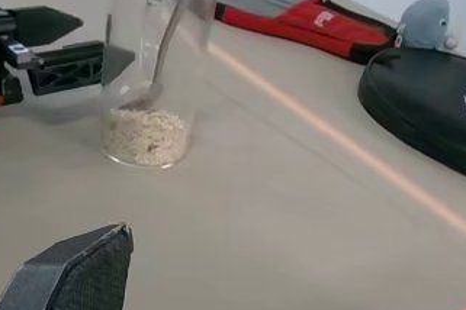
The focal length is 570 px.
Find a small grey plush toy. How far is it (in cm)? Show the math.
Location: (424, 22)
Opposite edges: (399, 22), (447, 22)
Size in the image = 447 − 399 = 48 px
Actual size ≈ 5.3 cm
Distance from the camera = focal length × actual size ÷ size in the image = 570 × 5.3 ÷ 48 = 62.9 cm
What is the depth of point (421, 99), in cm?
52.7
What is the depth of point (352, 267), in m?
0.342
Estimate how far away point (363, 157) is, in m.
0.471
